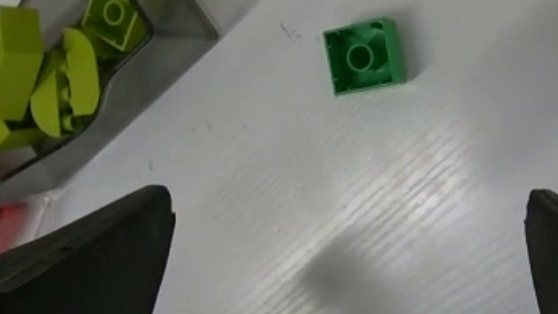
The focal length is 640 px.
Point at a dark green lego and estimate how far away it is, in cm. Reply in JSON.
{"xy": [365, 50], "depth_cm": 30.7}
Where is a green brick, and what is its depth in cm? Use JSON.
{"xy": [13, 47], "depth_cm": 31.8}
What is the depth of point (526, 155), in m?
0.30
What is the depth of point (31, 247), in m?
0.10
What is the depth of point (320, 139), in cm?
33.2
